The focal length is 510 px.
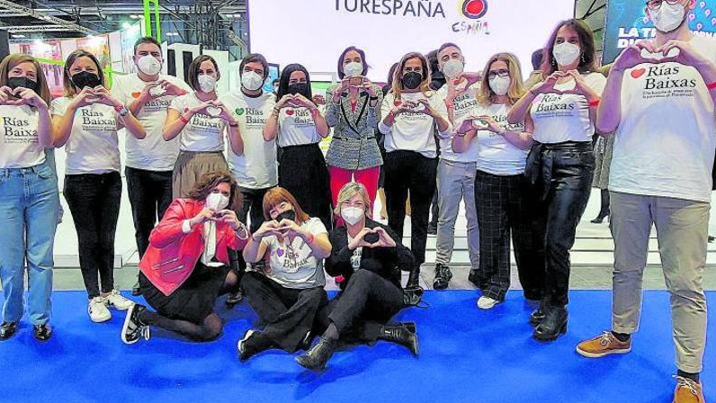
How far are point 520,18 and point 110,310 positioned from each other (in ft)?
13.8

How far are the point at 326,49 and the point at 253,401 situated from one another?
327 centimetres

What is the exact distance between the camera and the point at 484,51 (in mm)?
4799

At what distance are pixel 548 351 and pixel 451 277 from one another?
42.8 inches

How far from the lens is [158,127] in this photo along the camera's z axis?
3142mm

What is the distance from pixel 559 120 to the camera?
2.67m

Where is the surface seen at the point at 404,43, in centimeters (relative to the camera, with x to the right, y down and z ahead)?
(43, -147, 474)

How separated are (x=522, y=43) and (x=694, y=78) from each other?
2994mm

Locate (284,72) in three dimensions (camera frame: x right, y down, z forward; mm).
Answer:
(-455, -803, 3172)

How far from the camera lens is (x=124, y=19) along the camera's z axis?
17553mm

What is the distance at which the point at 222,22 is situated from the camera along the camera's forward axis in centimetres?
1629

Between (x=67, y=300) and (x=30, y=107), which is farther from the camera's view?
(x=67, y=300)

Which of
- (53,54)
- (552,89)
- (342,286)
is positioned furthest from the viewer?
(53,54)

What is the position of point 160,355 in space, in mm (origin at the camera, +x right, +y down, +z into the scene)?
(-1023, 799, 2669)

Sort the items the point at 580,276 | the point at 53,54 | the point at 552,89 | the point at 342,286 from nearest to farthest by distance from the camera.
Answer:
the point at 552,89 → the point at 342,286 → the point at 580,276 → the point at 53,54

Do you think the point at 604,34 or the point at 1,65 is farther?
the point at 604,34

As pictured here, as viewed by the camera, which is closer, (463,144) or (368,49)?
(463,144)

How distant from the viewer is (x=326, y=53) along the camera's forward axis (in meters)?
4.62

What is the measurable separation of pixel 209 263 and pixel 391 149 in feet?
4.36

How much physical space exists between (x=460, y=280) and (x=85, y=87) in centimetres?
280

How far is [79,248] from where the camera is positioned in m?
3.06

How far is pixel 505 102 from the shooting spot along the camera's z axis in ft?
10.2

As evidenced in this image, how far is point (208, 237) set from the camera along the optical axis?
288 centimetres
